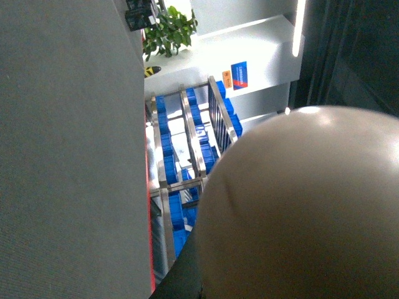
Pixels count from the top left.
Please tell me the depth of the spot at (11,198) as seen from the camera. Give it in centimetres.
That's 26.9 cm.
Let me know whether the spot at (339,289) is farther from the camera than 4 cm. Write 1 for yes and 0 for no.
1
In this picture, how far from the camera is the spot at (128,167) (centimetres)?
Its depth is about 68.1 cm.
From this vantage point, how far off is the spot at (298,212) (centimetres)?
About 6.6 cm.
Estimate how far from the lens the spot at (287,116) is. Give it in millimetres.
I'd estimate 87 mm.
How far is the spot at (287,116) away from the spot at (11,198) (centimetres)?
About 30.7 cm.
